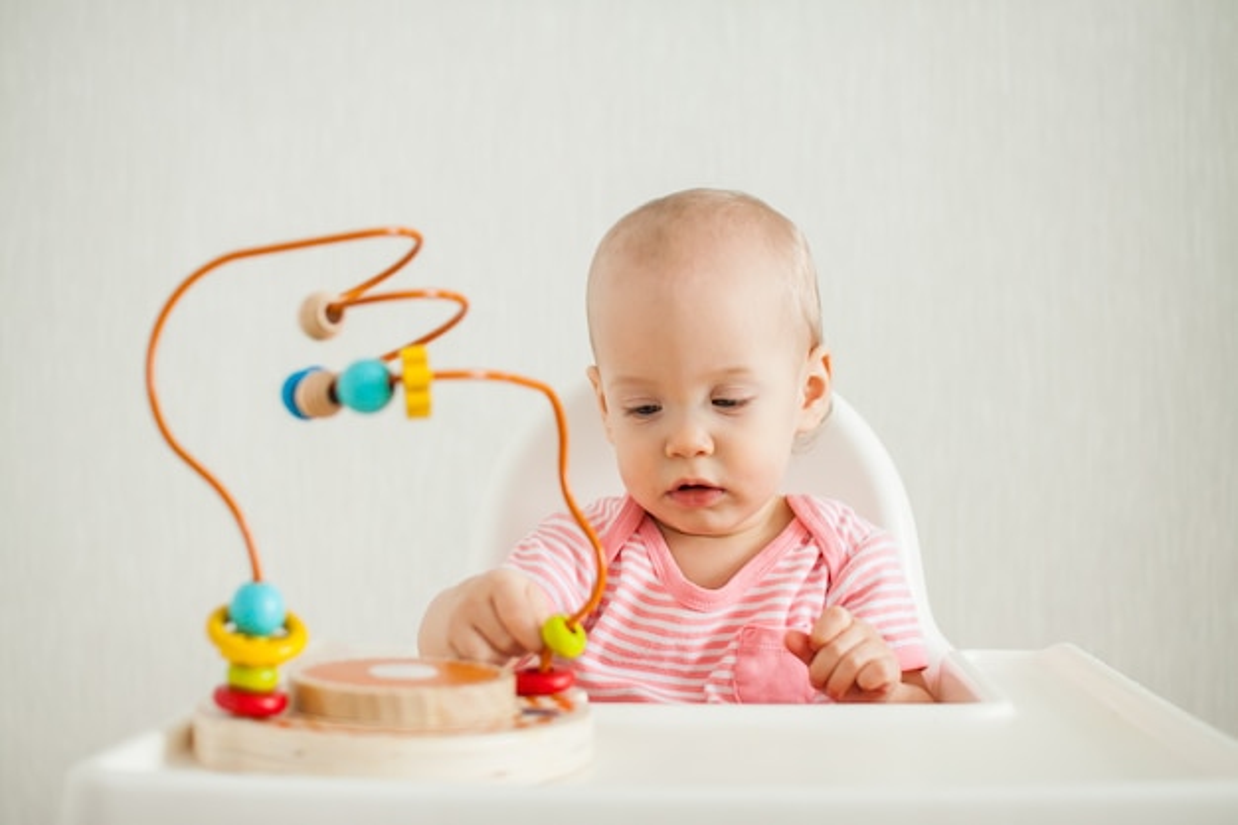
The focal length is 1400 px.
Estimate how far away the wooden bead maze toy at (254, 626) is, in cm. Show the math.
Edges: (375, 226), (375, 777)
True size ~ 22.5 cm
Apparent size = 777 - 226 = 551 px
Depth = focal length * true size / apparent size = 1400 * 22.5 / 551 = 57.2 cm
